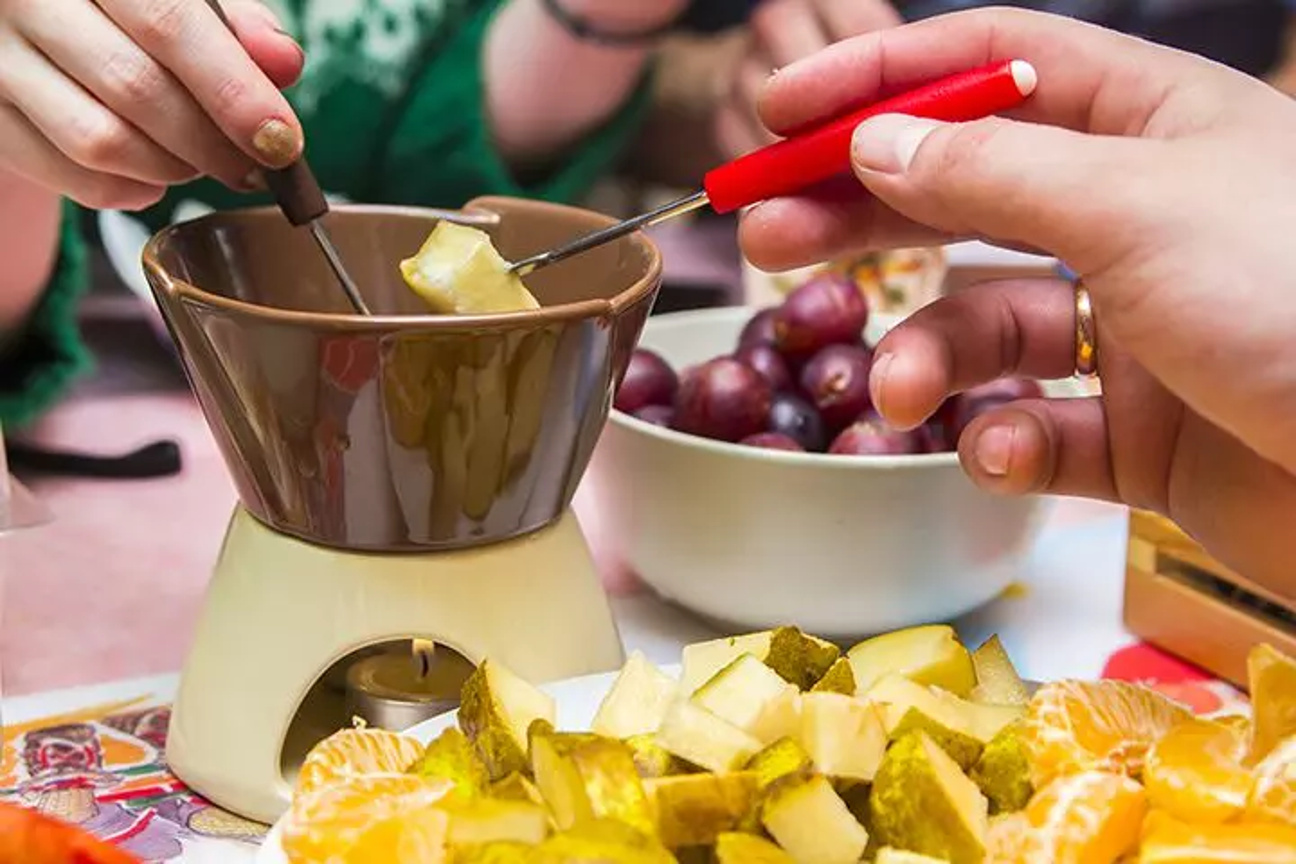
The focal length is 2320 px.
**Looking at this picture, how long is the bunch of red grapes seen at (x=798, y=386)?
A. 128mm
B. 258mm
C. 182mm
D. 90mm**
A.

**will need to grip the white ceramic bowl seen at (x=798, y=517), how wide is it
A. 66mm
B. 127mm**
B.

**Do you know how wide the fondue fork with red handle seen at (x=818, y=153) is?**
13mm

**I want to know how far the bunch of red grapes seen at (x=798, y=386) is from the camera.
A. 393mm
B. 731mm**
B.

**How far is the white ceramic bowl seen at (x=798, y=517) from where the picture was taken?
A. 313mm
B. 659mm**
B.

